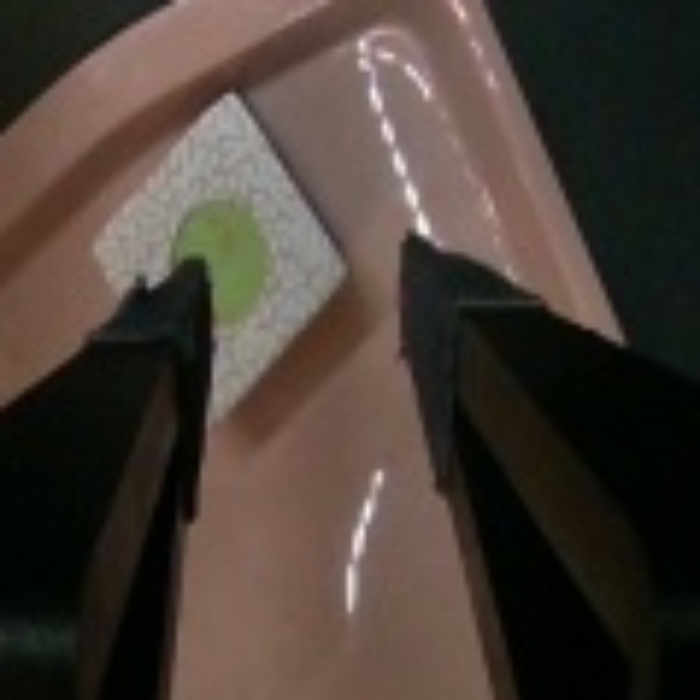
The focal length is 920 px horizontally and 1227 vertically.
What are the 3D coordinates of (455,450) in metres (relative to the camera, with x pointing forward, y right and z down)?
(0.127, 0.014, 0.010)

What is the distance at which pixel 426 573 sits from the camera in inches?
8.26

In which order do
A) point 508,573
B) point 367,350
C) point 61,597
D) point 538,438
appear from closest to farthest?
point 61,597, point 538,438, point 508,573, point 367,350

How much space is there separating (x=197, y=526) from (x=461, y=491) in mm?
93

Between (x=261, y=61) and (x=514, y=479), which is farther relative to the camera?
(x=261, y=61)

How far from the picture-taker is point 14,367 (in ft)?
0.639

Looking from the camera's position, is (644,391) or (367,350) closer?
(644,391)

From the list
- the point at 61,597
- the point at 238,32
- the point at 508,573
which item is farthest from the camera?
the point at 238,32

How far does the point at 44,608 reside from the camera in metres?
0.072

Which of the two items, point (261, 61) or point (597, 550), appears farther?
point (261, 61)

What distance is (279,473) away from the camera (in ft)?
0.668

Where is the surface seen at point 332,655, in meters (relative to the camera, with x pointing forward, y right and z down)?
(0.210, -0.004, 0.050)

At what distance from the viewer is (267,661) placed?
0.209 metres

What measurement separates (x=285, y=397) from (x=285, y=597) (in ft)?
0.109

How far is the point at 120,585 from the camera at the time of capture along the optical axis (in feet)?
0.283

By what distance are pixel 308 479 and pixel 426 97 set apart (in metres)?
0.067

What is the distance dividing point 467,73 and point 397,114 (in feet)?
0.054

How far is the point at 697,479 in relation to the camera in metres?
0.084

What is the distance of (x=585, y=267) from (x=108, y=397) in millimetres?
125

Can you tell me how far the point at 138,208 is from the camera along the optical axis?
0.566ft

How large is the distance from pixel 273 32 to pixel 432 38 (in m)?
0.034

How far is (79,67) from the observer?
180 mm

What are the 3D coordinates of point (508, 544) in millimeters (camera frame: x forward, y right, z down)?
(120, 19, 18)
